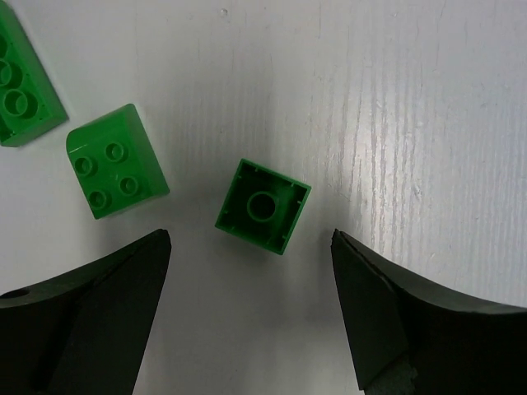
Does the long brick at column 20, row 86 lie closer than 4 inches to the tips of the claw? no
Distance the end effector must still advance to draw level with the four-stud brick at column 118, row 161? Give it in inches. around 0.8 inches
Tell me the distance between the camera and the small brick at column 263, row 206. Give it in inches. around 5.4 inches
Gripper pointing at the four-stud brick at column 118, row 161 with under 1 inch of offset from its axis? no
